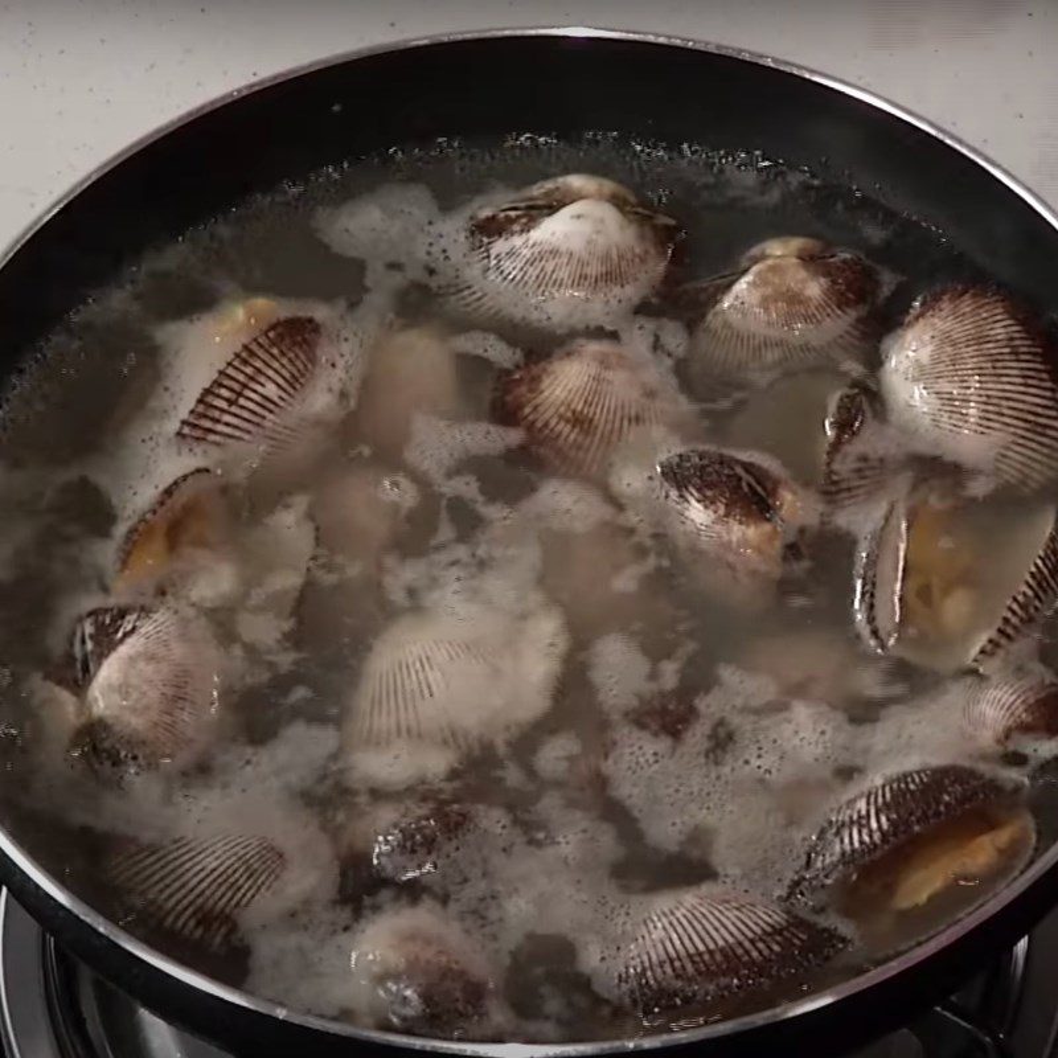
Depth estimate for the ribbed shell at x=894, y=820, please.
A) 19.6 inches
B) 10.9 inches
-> A
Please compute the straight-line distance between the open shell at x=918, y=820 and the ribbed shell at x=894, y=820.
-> 0.2 inches
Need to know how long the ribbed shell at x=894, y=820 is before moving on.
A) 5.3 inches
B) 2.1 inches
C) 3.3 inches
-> B
